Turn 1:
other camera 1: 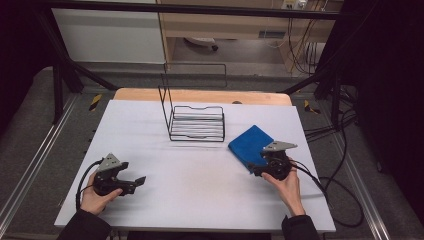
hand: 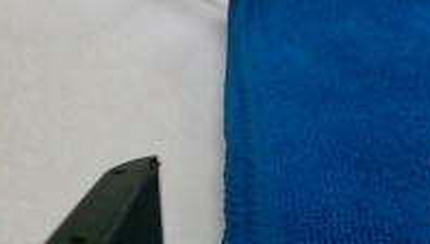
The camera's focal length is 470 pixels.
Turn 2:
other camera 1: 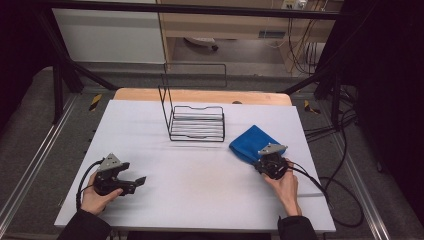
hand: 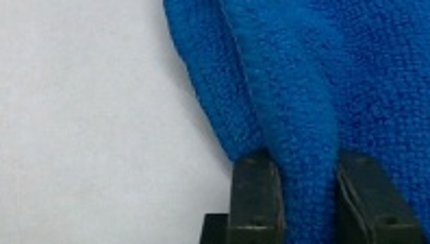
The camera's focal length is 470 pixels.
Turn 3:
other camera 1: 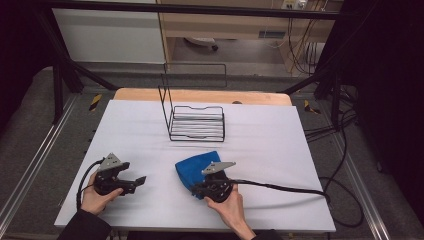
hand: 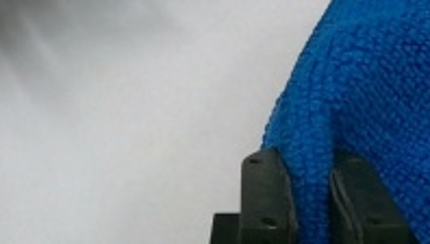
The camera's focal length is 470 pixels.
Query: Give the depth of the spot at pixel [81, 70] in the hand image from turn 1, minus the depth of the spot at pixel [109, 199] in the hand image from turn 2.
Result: 3.1 inches
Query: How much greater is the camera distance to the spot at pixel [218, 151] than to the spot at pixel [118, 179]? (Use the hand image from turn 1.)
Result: About 3.0 inches
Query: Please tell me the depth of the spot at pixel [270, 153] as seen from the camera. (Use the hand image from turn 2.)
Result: About 3.6 inches
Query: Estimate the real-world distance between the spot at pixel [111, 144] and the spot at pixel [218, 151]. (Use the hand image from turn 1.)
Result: About 1.5 inches
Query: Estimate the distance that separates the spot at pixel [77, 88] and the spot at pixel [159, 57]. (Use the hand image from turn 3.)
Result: About 1.6 inches
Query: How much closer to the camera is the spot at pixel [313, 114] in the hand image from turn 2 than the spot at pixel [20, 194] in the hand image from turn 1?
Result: 2.9 inches
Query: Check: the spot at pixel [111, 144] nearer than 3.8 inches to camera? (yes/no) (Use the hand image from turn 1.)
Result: No
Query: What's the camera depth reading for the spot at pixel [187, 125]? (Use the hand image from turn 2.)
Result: About 4.8 inches
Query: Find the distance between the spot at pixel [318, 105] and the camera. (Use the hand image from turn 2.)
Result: About 3.6 inches
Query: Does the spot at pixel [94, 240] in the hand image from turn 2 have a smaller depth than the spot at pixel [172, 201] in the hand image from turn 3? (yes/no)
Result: Yes
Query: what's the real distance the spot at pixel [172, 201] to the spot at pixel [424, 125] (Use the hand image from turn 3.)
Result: About 3.5 inches
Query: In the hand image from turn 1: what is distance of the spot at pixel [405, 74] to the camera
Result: About 6.2 inches
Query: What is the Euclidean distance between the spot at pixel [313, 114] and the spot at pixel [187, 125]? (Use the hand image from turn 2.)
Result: About 1.6 inches
